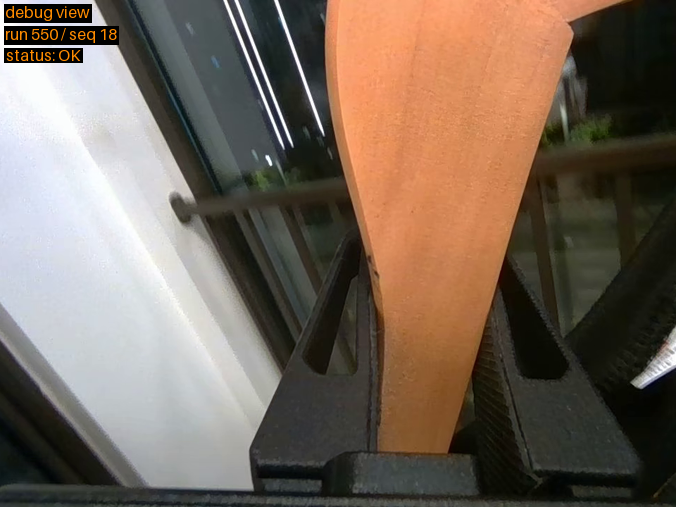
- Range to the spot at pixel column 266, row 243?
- around 1.129 m
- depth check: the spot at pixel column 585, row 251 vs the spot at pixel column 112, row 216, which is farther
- the spot at pixel column 112, row 216
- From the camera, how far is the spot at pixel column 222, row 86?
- around 1.011 m
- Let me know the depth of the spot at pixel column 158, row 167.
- around 1.115 m
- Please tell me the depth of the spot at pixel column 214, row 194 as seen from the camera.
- around 1.142 m
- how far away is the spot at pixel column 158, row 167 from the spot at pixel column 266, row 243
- around 0.305 m
